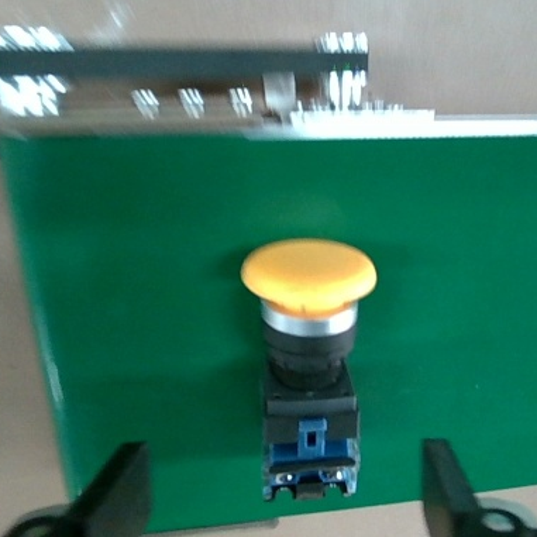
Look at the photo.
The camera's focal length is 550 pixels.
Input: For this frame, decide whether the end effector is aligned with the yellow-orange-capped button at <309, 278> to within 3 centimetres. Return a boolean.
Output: False
